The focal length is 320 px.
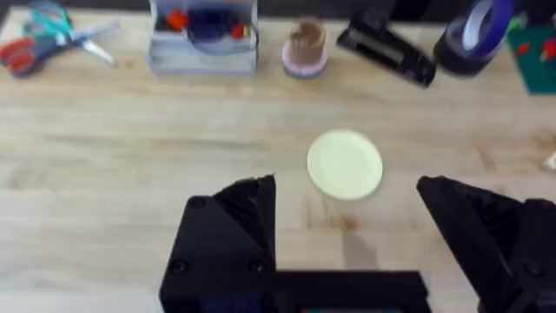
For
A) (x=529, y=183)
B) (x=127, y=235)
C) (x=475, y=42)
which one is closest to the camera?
(x=127, y=235)

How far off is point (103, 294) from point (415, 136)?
0.510 metres

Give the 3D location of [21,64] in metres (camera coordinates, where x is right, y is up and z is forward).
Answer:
(-0.430, 0.161, 0.536)

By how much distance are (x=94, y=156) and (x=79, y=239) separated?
0.124 metres

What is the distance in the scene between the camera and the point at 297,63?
0.545 meters

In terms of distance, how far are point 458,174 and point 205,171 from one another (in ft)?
1.280

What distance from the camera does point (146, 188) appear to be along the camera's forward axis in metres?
0.466

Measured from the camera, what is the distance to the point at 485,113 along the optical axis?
1.771ft

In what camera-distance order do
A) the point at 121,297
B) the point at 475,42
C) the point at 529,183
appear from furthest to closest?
the point at 475,42, the point at 529,183, the point at 121,297

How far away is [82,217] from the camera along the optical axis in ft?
1.463

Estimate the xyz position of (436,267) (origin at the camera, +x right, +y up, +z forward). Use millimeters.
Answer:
(221, -148, 435)

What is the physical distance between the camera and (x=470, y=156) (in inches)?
19.84

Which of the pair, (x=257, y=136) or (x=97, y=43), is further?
(x=97, y=43)

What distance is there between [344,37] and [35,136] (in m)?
0.545

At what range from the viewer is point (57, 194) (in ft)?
1.502

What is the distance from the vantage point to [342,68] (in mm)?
571

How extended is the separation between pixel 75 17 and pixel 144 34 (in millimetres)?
142

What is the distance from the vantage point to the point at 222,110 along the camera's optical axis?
20.66 inches

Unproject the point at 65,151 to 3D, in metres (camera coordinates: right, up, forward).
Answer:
(-0.322, 0.012, 0.485)

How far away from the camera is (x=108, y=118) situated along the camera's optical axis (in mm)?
511

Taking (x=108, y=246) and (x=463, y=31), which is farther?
(x=463, y=31)

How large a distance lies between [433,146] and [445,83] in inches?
5.34

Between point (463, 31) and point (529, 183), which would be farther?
point (463, 31)
